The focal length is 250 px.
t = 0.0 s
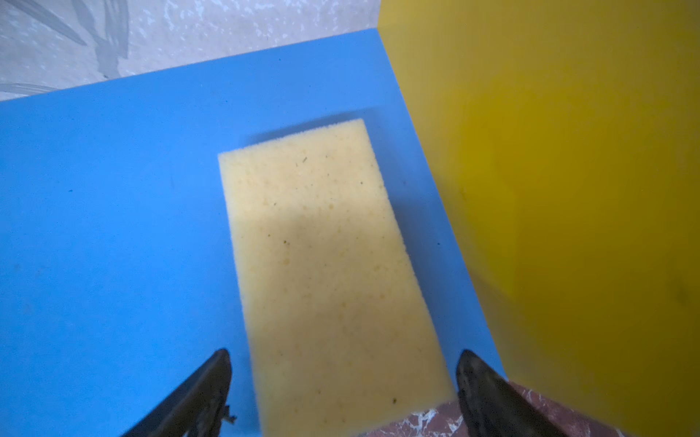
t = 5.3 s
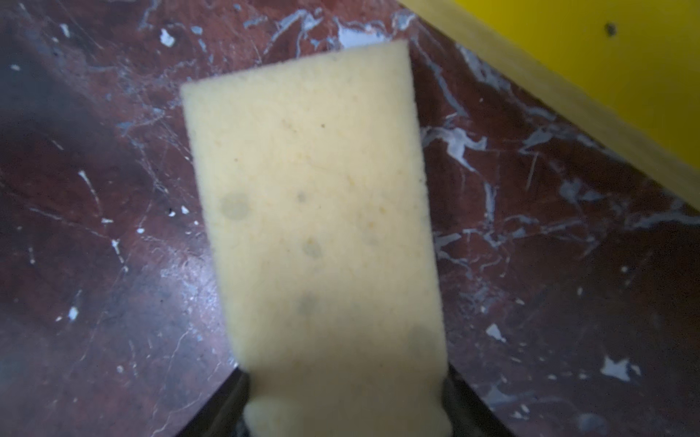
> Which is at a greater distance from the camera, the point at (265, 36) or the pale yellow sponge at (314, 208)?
point at (265, 36)
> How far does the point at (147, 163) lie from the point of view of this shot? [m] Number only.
0.101
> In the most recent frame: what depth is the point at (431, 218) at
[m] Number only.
0.098
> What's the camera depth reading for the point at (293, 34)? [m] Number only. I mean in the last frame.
0.097
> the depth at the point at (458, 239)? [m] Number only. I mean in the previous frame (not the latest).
0.122
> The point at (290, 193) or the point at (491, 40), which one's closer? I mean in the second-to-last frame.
point at (491, 40)
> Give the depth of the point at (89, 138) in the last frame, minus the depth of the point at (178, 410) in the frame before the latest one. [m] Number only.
0.036
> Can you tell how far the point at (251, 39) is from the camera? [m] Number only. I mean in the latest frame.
0.098
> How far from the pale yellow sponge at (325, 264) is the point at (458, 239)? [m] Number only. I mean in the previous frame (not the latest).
0.069
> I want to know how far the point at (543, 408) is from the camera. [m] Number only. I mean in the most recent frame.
0.100
